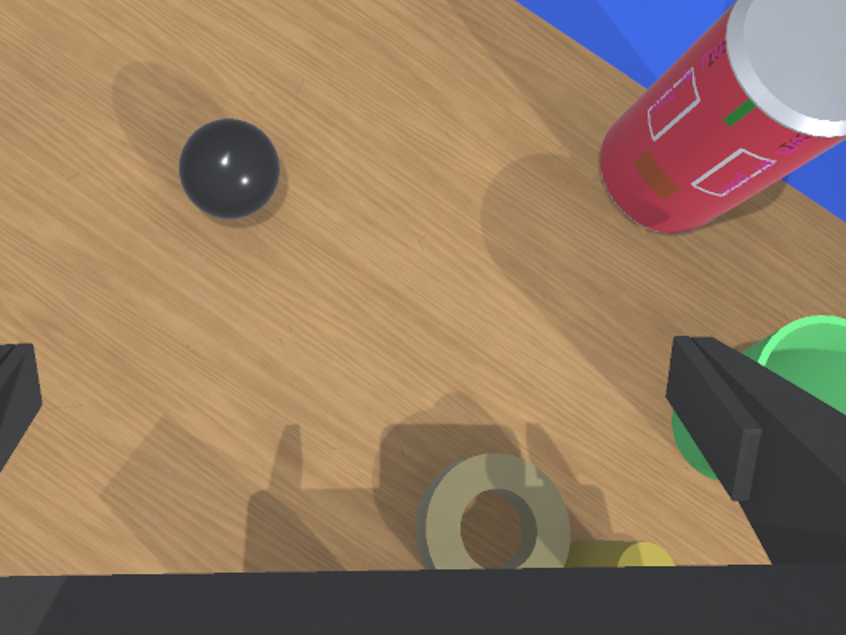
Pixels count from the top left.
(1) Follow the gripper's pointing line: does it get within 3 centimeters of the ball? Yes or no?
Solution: No
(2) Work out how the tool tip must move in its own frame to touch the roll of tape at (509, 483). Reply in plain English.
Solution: To get to the roll of tape: 6.3 centimeters to the right, 16.1 centimeters down and 19.7 centimeters forward.
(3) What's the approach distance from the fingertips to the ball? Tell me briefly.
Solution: Something like 24.2 centimeters.
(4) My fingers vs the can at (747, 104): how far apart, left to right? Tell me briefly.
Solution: Close to 14.2 centimeters to the right.
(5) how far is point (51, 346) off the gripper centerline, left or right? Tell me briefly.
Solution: Looks like 12.5 centimeters to the left.
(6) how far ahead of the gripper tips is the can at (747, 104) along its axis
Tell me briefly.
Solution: Roughly 20.9 centimeters ahead of the tips.
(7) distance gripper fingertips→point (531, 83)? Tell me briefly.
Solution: Something like 34.6 centimeters.
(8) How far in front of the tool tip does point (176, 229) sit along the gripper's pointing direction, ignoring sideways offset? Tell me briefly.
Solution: Estimated 26.3 centimeters.
